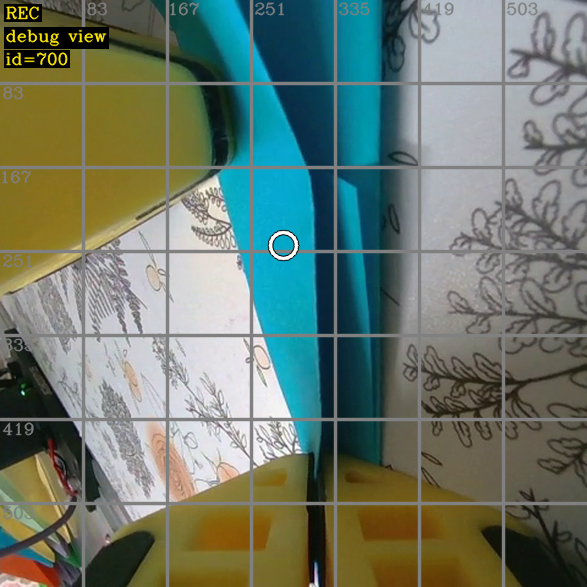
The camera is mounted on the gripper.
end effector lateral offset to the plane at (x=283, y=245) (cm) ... 0.6 left
